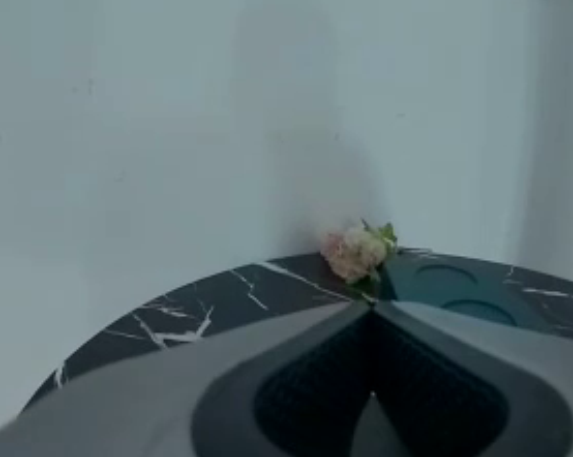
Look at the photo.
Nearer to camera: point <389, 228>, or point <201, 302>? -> point <201, 302>
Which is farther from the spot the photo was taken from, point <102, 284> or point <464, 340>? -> point <102, 284>
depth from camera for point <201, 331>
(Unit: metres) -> approx. 0.392 m
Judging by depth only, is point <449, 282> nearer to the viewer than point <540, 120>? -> yes
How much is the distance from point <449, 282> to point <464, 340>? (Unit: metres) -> approx. 0.326 m
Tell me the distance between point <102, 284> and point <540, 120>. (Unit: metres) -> approx. 1.187 m
